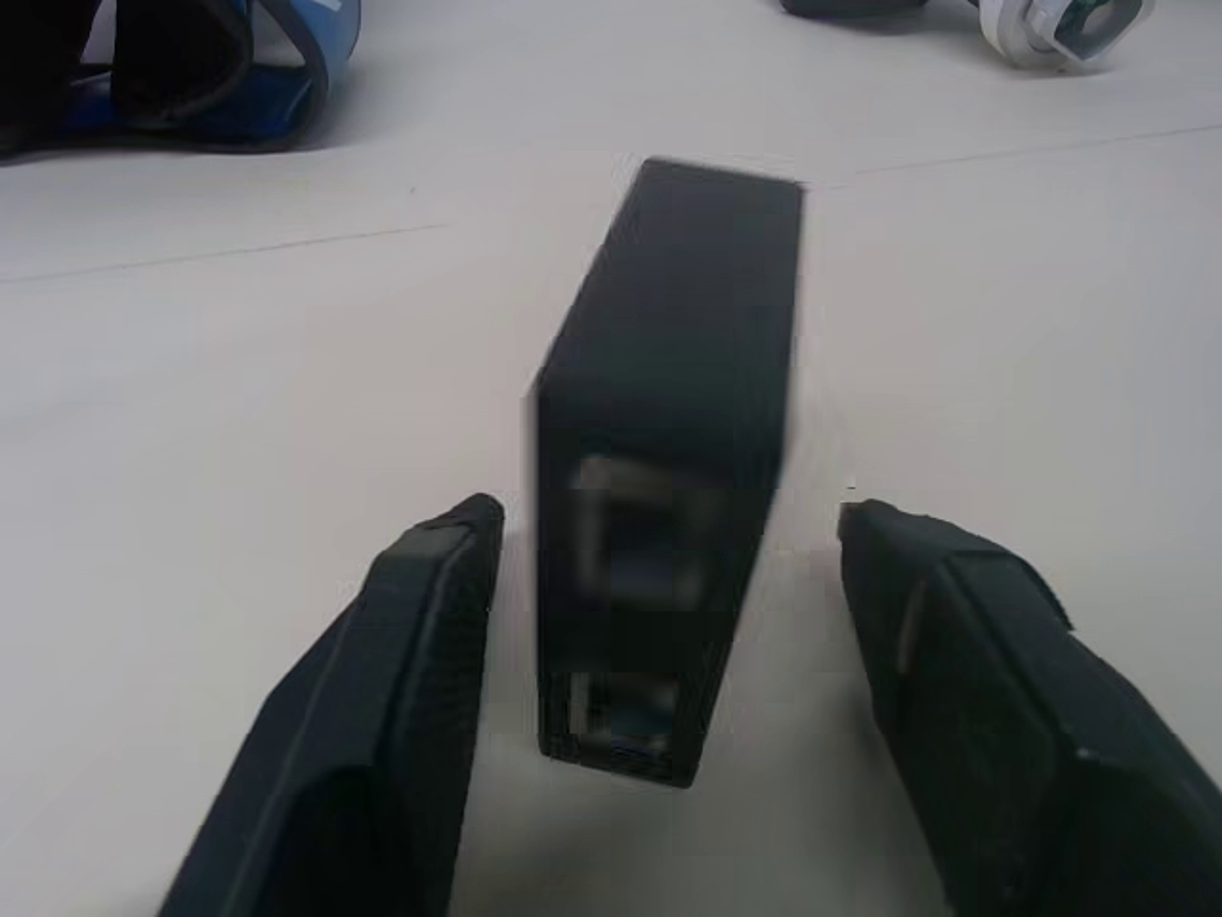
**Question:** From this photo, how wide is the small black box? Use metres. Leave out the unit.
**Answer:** 0.021

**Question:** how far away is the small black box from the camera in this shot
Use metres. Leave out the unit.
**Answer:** 0.063

